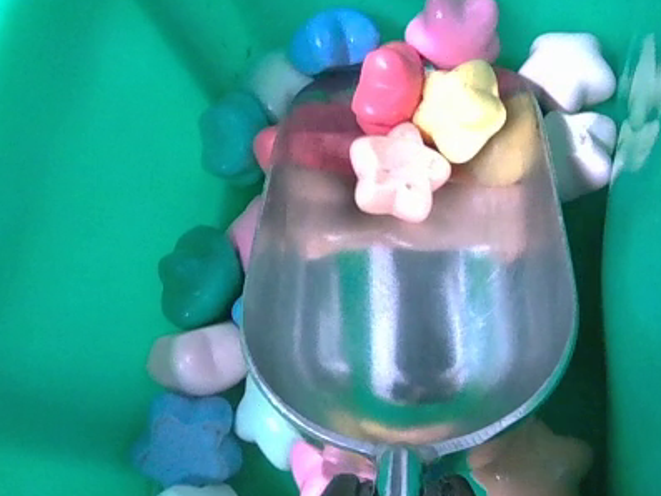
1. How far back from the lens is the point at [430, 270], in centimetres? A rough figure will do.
13cm
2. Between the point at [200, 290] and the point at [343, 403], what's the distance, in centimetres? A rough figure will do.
5cm
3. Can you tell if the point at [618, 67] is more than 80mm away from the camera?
yes
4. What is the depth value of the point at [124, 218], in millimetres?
144mm
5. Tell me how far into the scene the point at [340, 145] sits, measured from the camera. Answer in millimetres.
152mm
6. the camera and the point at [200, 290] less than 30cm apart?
yes
